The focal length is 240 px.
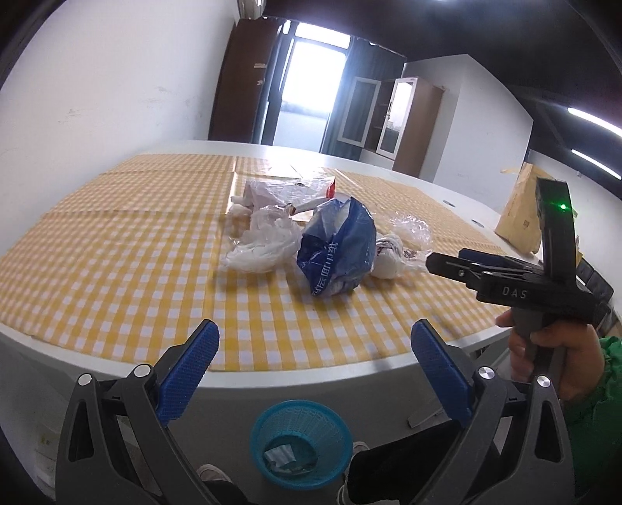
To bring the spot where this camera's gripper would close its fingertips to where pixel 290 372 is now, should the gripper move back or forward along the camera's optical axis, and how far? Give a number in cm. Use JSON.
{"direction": "forward", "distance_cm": 3.3}

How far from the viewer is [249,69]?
1751 millimetres

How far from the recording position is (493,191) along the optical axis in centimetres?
248.3

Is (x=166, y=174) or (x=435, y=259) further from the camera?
(x=166, y=174)

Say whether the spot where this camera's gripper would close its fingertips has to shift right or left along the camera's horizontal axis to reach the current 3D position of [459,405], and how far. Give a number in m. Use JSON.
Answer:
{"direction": "right", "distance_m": 0.052}

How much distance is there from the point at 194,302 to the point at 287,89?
3.795 m

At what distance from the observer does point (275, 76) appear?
8.801ft

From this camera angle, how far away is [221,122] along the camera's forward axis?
79.81 inches

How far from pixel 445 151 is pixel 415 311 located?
2619 mm

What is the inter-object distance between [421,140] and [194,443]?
314.3 centimetres

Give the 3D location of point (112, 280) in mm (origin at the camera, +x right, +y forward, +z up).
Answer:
(-209, 181, -24)

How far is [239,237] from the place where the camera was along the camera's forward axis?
0.309m

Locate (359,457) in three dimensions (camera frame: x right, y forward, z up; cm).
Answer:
(14.0, 52.9, -61.5)

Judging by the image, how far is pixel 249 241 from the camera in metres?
0.264

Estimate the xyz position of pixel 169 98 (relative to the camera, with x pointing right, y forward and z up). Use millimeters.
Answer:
(-735, 845, 807)

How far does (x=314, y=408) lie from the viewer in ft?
1.901

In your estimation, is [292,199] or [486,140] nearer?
[292,199]

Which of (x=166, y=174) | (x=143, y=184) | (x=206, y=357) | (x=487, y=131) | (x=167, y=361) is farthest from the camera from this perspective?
(x=487, y=131)

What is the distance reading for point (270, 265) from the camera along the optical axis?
23.9 cm

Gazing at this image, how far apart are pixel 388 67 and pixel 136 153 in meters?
3.607

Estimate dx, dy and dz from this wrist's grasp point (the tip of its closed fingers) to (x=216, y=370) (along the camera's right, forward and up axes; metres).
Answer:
(-0.070, 0.017, -0.047)

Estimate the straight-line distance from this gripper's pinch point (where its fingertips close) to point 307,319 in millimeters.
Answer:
87

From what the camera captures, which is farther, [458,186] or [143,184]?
[458,186]

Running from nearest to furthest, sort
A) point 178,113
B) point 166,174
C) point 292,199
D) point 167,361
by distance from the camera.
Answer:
point 167,361
point 292,199
point 166,174
point 178,113

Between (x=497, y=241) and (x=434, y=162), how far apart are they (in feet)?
6.686

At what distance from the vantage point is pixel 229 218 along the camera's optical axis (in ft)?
1.144

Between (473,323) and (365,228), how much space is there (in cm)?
19.8
